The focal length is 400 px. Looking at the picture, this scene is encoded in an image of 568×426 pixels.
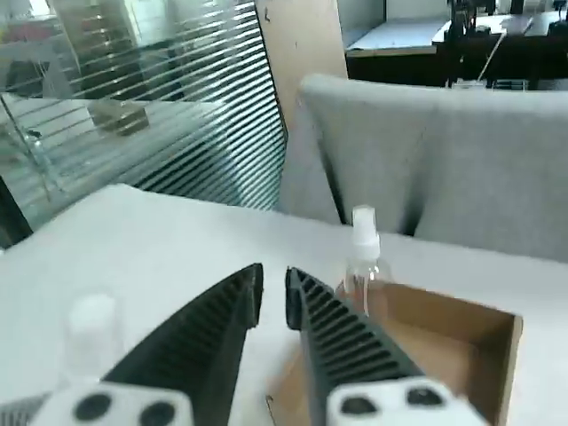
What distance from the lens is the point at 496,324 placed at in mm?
355

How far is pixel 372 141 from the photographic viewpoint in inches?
19.23

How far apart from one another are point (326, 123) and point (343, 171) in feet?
0.233

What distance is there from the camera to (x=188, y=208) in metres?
0.670

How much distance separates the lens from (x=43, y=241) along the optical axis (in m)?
0.639

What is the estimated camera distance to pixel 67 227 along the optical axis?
66.8 cm

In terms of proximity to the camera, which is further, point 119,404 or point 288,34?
point 288,34

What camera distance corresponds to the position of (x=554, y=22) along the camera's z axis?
1.268m

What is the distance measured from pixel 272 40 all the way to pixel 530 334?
989mm

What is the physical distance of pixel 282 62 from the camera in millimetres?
1183

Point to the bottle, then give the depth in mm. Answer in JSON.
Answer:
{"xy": [362, 257], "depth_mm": 341}

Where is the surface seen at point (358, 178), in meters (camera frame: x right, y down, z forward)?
(0.089, -0.046, 0.537)

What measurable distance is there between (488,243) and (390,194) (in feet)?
0.420

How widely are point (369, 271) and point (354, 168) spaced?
0.698 feet

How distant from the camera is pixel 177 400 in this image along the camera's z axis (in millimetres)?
73

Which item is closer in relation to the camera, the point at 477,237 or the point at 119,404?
the point at 119,404

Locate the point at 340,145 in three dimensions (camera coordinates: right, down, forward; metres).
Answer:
(0.063, -0.088, 0.524)

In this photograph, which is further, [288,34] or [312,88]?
[288,34]
